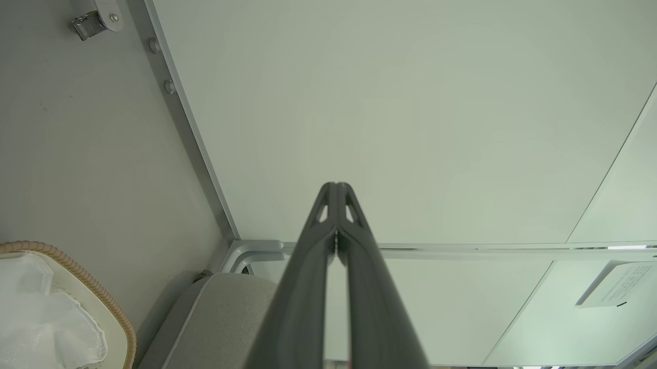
Of pixel (89, 353) and pixel (235, 284), the more distant from the viewpoint is pixel (235, 284).
By my estimate, pixel (248, 31) is 55.0 cm from the camera.
Measured from the camera, pixel (440, 127) is 62.8 cm away.
distance from pixel (248, 31) to pixel (89, 353) is roughly 65.1 cm
In this image, the depth of pixel (238, 300) is roughly 60.1 cm.
The estimated depth of pixel (181, 344) from the camera is 52.4 cm.
The z-distance from the camera to pixel (287, 94) is 61.7 cm.
